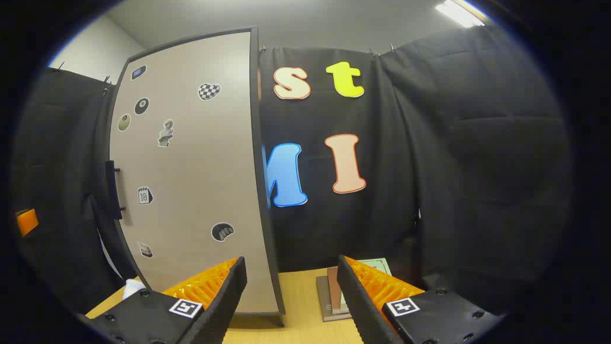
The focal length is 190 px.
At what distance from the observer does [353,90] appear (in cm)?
90.4

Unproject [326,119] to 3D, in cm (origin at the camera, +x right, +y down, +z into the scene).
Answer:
(10.8, -30.3, 91.2)

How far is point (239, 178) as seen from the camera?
1.076 ft

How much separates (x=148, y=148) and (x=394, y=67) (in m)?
1.162

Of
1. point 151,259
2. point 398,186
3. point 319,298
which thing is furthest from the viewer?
point 398,186

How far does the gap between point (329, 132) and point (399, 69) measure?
0.600 metres

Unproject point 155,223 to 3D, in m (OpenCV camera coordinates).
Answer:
(-0.319, 0.121, 0.293)

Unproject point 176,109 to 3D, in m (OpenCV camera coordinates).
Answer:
(-0.256, -0.149, 0.295)

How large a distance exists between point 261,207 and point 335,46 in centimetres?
116.4

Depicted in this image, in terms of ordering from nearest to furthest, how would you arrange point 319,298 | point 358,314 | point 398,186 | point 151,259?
1. point 358,314
2. point 151,259
3. point 319,298
4. point 398,186

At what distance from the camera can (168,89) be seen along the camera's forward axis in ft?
0.938

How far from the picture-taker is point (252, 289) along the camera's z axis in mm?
347

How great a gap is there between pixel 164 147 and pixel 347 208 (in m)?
0.805

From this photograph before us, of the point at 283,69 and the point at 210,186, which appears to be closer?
the point at 210,186

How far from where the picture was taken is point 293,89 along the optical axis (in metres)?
0.929

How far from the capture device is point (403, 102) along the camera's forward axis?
2.738 feet

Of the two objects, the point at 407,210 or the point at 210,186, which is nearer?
the point at 210,186

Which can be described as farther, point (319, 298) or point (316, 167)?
point (316, 167)

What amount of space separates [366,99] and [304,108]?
0.339 metres

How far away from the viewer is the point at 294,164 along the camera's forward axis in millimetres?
890

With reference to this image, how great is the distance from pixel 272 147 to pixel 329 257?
70.9 cm

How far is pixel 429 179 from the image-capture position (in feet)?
2.531

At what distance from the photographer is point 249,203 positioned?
334 millimetres
